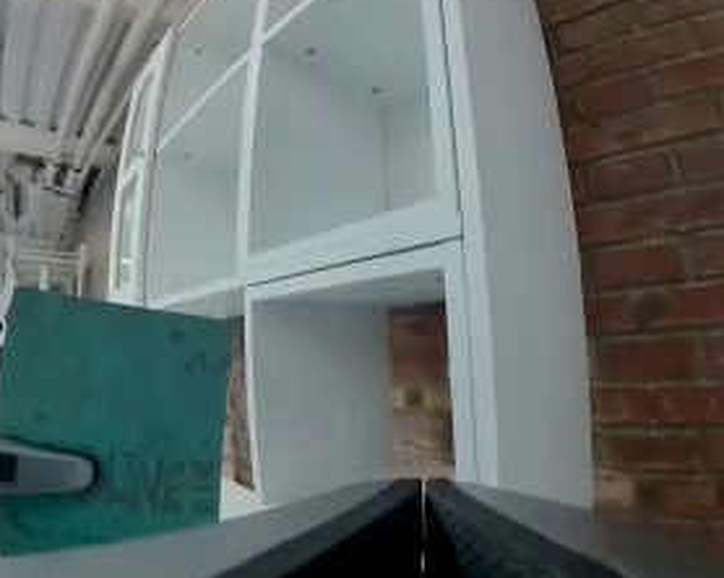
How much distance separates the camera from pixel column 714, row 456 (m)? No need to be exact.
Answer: 0.33m.
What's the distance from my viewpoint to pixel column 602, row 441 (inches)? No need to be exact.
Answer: 17in.
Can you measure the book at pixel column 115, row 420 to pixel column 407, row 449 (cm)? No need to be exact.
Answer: 50cm.
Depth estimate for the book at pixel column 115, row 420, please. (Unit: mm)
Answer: 276mm.
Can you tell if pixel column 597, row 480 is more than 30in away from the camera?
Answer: No.
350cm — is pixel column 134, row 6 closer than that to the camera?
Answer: Yes.
